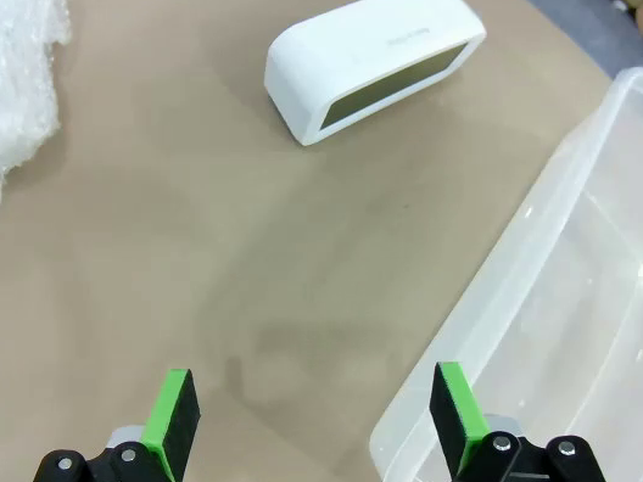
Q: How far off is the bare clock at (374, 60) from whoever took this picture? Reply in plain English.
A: About 223 mm from the camera.
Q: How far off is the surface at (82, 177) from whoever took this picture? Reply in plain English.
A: About 254 mm from the camera.
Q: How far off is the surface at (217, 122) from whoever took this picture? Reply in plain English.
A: About 276 mm from the camera.
